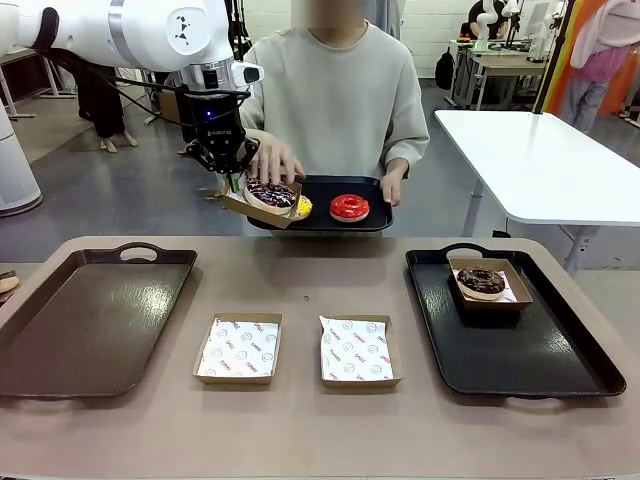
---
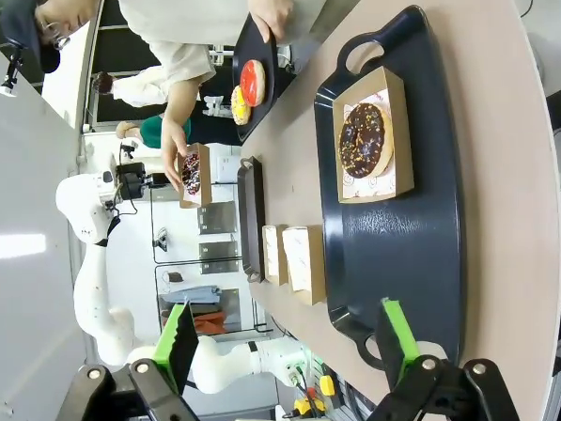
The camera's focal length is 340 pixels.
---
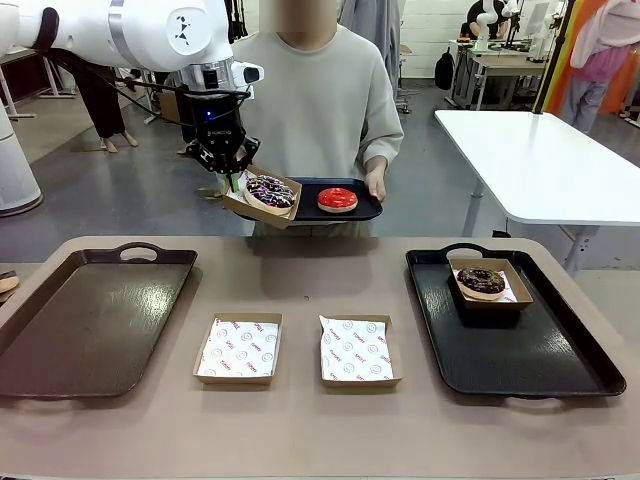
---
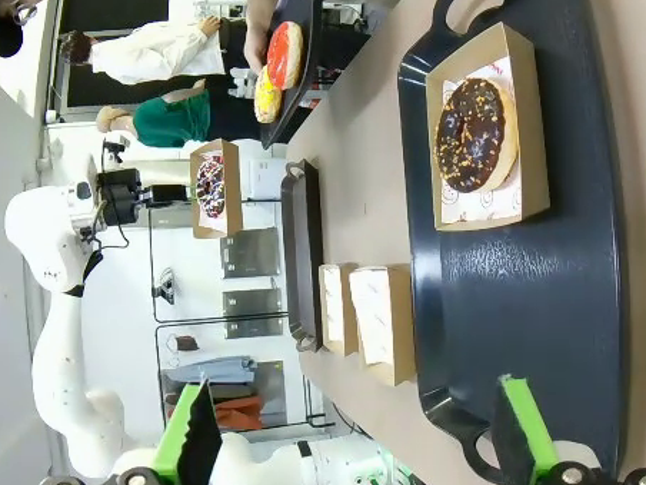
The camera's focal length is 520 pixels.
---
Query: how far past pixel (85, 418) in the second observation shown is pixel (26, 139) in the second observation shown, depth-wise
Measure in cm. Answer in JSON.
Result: {"estimate_cm": 241.0}
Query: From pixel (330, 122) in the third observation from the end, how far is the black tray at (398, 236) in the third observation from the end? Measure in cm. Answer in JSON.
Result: {"estimate_cm": 22.7}
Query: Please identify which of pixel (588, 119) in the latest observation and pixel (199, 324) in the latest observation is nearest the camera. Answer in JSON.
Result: {"estimate": "pixel (588, 119) in the latest observation"}
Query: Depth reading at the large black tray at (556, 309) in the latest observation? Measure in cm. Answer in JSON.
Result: {"estimate_cm": 33.9}
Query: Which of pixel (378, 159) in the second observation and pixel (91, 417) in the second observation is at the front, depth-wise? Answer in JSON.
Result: {"estimate": "pixel (91, 417) in the second observation"}
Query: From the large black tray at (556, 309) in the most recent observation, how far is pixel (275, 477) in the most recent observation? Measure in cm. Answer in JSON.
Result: {"estimate_cm": 87.2}
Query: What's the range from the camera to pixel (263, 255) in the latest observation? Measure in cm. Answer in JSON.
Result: {"estimate_cm": 435.3}
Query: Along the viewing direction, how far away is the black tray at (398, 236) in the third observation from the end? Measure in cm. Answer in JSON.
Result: {"estimate_cm": 38.1}
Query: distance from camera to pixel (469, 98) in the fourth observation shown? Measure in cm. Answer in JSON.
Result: {"estimate_cm": 38.3}
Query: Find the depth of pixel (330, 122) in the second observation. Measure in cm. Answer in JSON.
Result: {"estimate_cm": 52.2}
